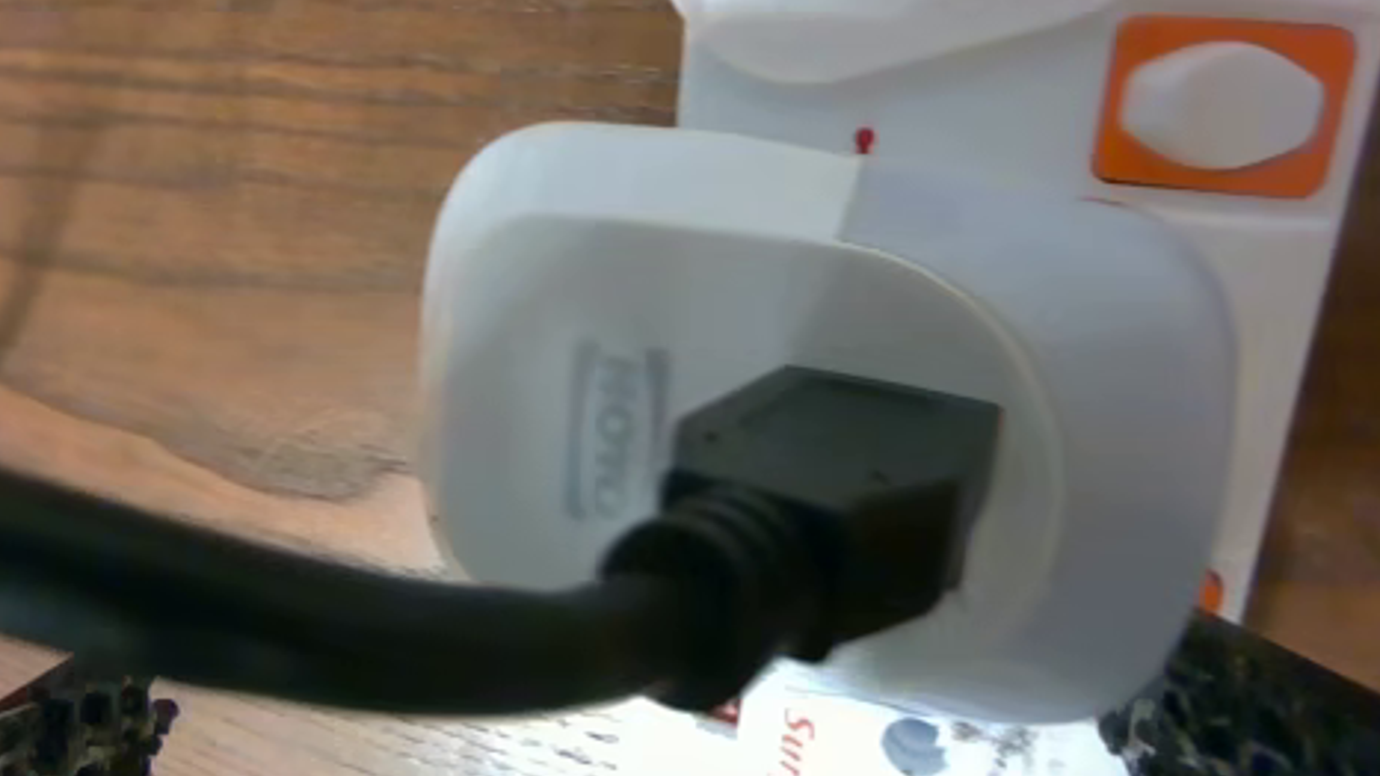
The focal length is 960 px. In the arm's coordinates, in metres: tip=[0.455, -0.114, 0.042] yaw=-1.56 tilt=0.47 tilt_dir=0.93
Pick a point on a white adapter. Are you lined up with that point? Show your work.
White adapter: pixel (584, 268)
Going straight down, the gripper lands at: (721, 536)
Offset right in the image ≈ 0.003 m
Offset up in the image ≈ 0.043 m
Image right, in the arm's axes = (cos(yaw), sin(yaw)) = (cos(-1.56), sin(-1.56)) = (0.011, -1.000)
Image up, in the arm's axes = (-sin(yaw), cos(yaw)) = (1.000, 0.011)
Move = offset right · image right + offset up · image up = 0.003 · (0.011, -1.000) + 0.043 · (1.000, 0.011) = (0.043, -0.003) m
New position = tip + move = (0.455, -0.114) + (0.043, -0.003) = (0.498, -0.117) m
Distance to move = √(0.043² + (-0.003)²) = 0.043 m
Lined up (within 0.02 m)? 0.043 ≥ 0.02, so no
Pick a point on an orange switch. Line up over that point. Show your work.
Orange switch: pixel (1221, 105)
Going straight down, the gripper lands at: (721, 536)
Offset right in the image ≈ 0.054 m
Offset up in the image ≈ 0.058 m
Image right, in the arm's axes = (cos(yaw), sin(yaw)) = (cos(-1.56), sin(-1.56)) = (0.011, -1.000)
Image up, in the arm's axes = (-sin(yaw), cos(yaw)) = (1.000, 0.011)
Move = offset right · image right + offset up · image up = 0.054 · (0.011, -1.000) + 0.058 · (1.000, 0.011) = (0.059, -0.053) m
New position = tip + move = (0.455, -0.114) + (0.059, -0.053) = (0.514, -0.167) m
Distance to move = √(0.059² + (-0.053)²) = 0.079 m
Lined up to begin with (within 0.02 m)? 0.079 ≥ 0.02, so no
